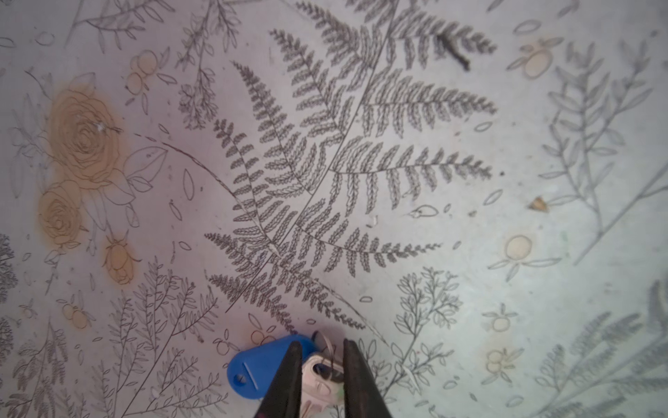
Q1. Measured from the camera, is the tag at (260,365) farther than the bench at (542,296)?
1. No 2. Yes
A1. 2.

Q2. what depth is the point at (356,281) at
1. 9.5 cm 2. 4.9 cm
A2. 1.

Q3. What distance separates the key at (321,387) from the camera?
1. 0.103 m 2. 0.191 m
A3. 1.

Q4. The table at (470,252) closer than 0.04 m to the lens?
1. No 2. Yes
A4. 1.

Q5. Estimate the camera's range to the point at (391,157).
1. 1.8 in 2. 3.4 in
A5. 2.

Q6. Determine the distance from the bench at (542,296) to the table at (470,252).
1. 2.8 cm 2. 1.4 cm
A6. 1.

